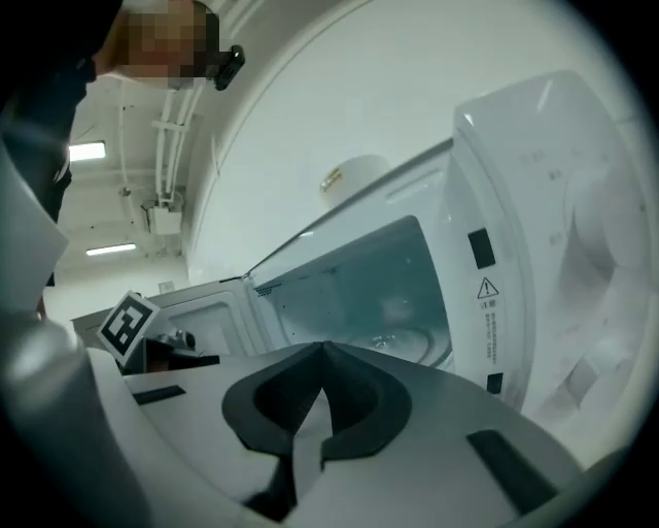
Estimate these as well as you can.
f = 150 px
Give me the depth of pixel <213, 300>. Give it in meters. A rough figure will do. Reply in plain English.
0.23 m.
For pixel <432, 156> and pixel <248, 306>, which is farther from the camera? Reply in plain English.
Pixel <248, 306> sits farther back.
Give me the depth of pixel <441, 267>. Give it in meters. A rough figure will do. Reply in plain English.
It's 0.09 m away.
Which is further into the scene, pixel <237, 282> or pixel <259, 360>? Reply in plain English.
Pixel <237, 282>.
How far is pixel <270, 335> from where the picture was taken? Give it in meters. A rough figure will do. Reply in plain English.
Somewhere near 0.28 m.
